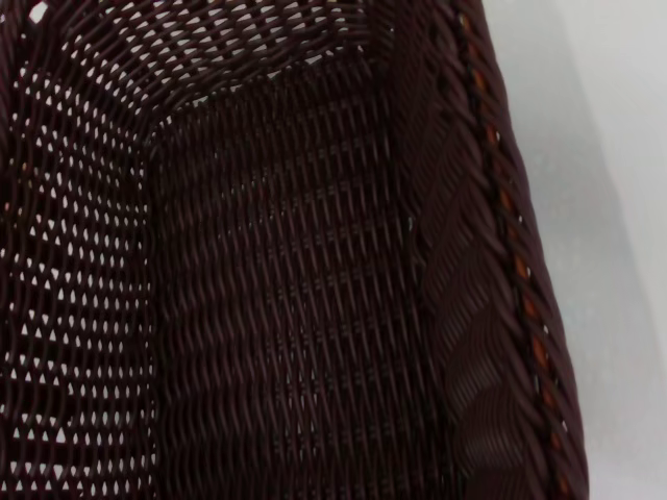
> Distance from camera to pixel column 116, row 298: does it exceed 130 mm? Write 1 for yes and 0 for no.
1
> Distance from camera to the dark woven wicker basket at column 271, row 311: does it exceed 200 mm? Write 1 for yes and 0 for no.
1
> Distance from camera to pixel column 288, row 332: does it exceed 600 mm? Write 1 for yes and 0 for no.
0
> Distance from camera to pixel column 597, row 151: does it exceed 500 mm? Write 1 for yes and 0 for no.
0
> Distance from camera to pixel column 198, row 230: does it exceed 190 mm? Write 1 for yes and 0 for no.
1
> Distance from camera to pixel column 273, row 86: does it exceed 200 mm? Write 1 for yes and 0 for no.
1
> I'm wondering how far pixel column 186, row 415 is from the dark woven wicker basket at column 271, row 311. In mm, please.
62 mm
